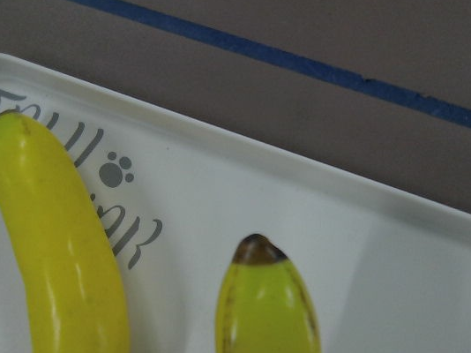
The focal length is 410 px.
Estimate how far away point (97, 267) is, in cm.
19.1
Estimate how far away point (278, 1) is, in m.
0.234
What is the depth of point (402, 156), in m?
0.215
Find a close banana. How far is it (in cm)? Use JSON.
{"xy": [76, 303], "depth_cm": 18.3}
